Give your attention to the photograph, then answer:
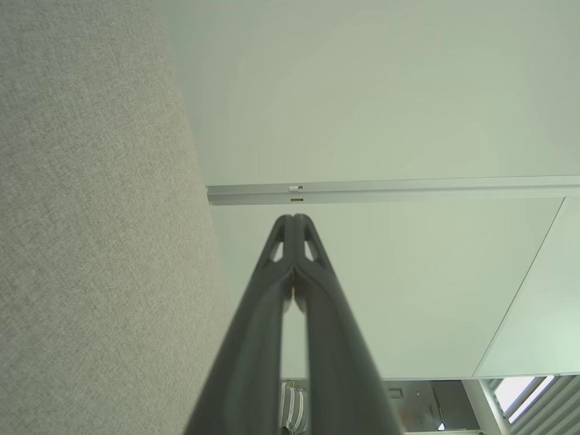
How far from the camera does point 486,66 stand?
542mm

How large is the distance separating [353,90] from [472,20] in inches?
9.25

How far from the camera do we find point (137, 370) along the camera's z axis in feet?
0.751

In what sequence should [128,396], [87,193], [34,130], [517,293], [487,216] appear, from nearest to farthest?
[34,130]
[87,193]
[128,396]
[487,216]
[517,293]

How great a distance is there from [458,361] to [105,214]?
1.243 m

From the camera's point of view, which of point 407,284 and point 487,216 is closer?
point 487,216

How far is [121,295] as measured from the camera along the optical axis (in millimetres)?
213

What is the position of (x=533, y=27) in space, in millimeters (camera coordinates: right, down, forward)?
(444, -347, 513)

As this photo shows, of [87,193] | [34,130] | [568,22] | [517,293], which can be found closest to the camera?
[34,130]

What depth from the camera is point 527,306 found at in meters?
0.896

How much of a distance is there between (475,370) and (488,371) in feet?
0.183

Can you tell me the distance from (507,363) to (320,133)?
3.529 feet

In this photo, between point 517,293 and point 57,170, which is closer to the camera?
point 57,170

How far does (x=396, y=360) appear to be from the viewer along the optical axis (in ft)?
3.518

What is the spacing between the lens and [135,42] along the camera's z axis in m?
0.234

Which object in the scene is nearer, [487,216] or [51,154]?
[51,154]

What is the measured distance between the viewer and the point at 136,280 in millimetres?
231

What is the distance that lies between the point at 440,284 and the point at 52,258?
92.5 cm

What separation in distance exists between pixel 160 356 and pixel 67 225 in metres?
0.157

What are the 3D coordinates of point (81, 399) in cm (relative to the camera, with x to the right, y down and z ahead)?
(-12.6, 11.1, 17.4)

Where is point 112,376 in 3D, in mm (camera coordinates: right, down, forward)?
(-123, 111, 201)

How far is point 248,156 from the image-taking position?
697mm

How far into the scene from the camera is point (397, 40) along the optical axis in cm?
52.7
